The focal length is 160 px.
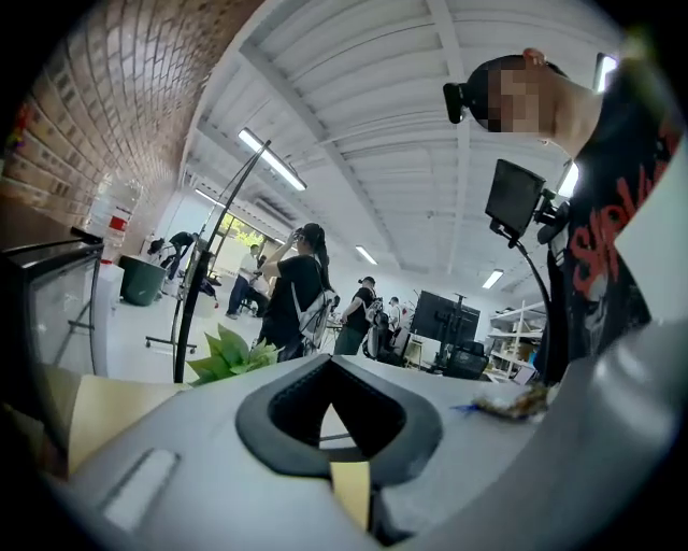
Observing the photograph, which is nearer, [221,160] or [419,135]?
[419,135]

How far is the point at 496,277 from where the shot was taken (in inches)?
98.25

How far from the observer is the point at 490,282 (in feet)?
9.116

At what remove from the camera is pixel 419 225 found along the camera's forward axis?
2.833m

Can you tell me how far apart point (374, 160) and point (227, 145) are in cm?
250.3

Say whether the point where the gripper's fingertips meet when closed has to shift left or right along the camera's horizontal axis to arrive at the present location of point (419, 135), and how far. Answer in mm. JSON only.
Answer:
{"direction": "right", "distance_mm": 759}

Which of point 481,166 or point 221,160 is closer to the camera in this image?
point 481,166

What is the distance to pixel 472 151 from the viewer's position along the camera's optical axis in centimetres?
116.4

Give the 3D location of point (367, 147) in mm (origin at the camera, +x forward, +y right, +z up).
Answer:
(1684, 269, 1541)

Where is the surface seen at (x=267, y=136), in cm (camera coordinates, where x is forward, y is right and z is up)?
(181.6, -114.4, 202.3)

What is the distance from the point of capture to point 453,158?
1356 millimetres

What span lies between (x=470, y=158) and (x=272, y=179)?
128.13 inches

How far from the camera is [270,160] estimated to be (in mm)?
1791

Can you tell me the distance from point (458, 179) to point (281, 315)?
6.945 feet

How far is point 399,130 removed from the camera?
132.1cm

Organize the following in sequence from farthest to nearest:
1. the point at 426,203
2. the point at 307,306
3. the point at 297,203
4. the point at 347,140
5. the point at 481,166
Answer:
the point at 297,203, the point at 426,203, the point at 347,140, the point at 481,166, the point at 307,306

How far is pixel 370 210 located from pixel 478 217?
1.801 meters

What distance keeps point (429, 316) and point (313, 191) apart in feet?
10.122

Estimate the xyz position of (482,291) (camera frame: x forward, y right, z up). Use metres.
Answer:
(3.594, 3.689, -0.468)

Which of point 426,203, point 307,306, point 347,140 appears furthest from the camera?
point 426,203

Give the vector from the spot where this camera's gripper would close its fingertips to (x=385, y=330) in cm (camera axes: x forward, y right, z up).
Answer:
(248.3, 66.8, -90.8)

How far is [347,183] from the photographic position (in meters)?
2.175

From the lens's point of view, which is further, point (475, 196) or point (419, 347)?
point (419, 347)

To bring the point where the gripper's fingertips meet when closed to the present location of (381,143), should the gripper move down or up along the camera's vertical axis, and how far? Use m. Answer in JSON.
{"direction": "up", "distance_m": 1.564}

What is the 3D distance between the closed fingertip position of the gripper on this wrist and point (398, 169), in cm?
233.2

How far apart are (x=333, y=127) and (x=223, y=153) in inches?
97.12

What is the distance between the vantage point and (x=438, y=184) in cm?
179.9
